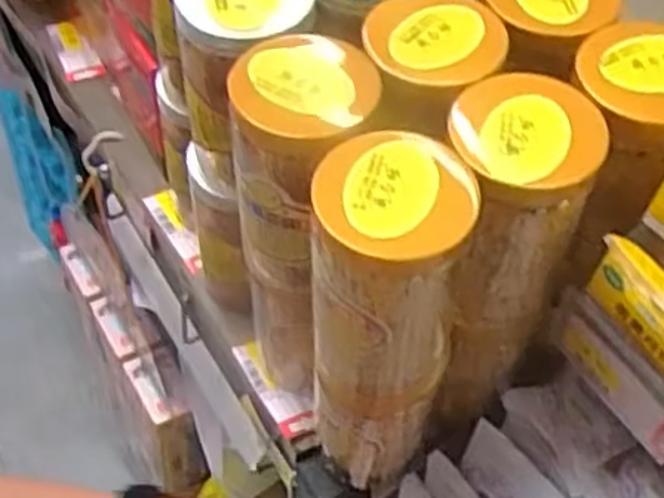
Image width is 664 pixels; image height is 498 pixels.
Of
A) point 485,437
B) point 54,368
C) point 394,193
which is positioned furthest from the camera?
point 54,368

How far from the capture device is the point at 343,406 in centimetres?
56.3

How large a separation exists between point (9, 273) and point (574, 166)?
1.68 m

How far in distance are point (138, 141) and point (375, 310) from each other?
451mm

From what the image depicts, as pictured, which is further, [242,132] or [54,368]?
[54,368]

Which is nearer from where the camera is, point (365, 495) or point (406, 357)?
point (406, 357)

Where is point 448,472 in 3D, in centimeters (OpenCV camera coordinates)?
(8.2, 15.6, 63.4)

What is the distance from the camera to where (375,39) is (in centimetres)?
51.7

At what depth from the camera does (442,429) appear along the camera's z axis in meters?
0.67

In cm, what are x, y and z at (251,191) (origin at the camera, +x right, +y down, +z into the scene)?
(-4.7, -3.3, 52.8)

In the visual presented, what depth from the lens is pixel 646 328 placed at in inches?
18.79

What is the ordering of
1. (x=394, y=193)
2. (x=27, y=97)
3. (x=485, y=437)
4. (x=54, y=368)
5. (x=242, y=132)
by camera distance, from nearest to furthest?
(x=394, y=193), (x=242, y=132), (x=485, y=437), (x=27, y=97), (x=54, y=368)

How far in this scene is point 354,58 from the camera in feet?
1.67

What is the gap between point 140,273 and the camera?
0.95 meters

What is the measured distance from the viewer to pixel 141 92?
0.89 meters

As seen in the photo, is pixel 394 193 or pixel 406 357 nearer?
pixel 394 193

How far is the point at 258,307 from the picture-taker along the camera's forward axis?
2.147 feet

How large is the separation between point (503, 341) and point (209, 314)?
266 mm

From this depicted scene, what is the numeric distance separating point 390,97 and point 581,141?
0.350ft

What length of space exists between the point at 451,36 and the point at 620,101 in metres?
0.10

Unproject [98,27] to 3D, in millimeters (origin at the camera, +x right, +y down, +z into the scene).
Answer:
(-241, -229, 934)

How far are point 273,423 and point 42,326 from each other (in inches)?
51.00

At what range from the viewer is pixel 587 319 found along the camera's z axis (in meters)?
0.52
